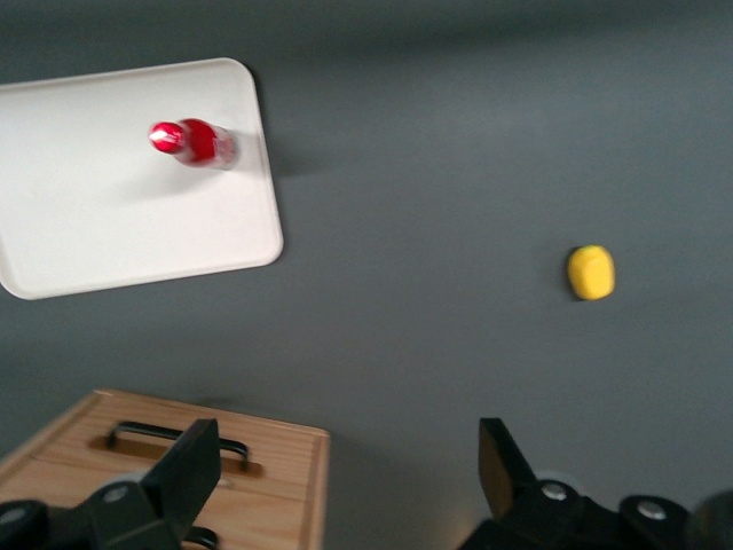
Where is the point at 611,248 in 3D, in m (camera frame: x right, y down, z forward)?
(0.353, -0.040, 0.649)

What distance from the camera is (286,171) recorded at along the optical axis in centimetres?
58.9

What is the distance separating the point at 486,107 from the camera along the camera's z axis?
0.591m

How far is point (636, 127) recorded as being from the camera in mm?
614

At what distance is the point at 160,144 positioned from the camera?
15.75 inches

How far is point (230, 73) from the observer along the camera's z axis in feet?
1.820

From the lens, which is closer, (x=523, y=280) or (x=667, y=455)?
(x=523, y=280)

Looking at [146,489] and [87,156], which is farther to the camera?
[87,156]

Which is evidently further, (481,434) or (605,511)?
(481,434)

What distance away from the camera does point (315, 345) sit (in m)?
0.645

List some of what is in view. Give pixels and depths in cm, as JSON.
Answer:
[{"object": "tray", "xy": [104, 229], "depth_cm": 58.4}]

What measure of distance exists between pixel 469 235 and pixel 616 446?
44.5cm

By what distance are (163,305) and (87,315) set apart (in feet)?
0.344

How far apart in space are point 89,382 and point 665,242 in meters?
0.870

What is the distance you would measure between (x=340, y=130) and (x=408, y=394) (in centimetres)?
39.7

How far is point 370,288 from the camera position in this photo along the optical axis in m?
0.632

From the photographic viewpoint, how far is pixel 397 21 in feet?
1.836

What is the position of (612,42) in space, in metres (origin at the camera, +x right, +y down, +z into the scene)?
(0.322, -0.312, 0.587)
